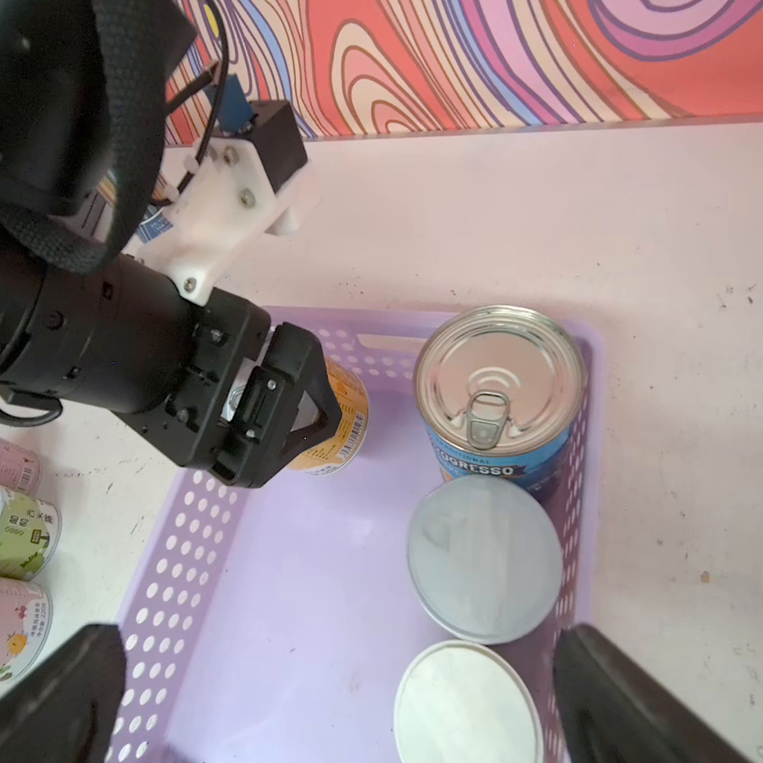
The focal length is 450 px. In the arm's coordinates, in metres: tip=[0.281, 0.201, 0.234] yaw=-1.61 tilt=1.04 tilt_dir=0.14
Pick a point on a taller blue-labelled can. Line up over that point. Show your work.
Taller blue-labelled can: at (499, 386)
Spot straight below the gripper: (435, 677)
Offset right in the image ≈ 0.050 m
Offset up in the image ≈ 0.125 m
Image right, in the arm's axes = (cos(yaw), sin(yaw)) = (cos(-1.61), sin(-1.61)) = (-0.039, -0.999)
Image up, in the arm's axes = (-sin(yaw), cos(yaw)) = (0.999, -0.039)
Move = offset right × image right + offset up × image up = 0.050 × (-0.039, -0.999) + 0.125 × (0.999, -0.039) = (0.123, -0.055) m
Goal = tip + move = (0.281, 0.201) + (0.123, -0.055) = (0.404, 0.146) m
Length of the move = √(0.123² + (-0.055)²) = 0.135 m
Already lined up (within 0.02 m)? 0.135 ≥ 0.02, so no
